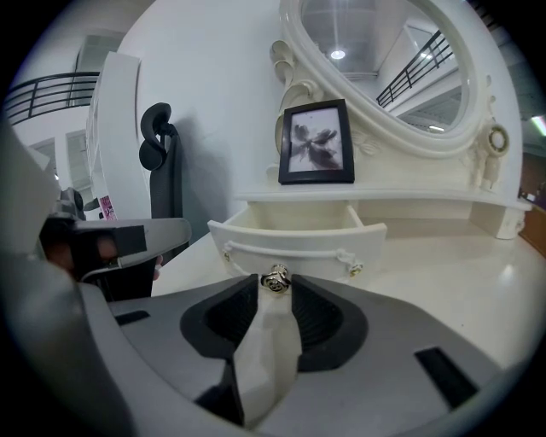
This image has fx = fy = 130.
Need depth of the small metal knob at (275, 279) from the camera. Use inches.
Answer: about 4.0 inches
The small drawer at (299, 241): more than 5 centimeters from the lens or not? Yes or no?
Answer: yes
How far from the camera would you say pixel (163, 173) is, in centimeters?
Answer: about 22.4 centimeters
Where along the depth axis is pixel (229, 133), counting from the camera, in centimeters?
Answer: about 31.8 centimeters
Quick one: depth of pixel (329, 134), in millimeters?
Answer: about 172 millimeters
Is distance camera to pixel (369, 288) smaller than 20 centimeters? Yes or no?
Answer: yes
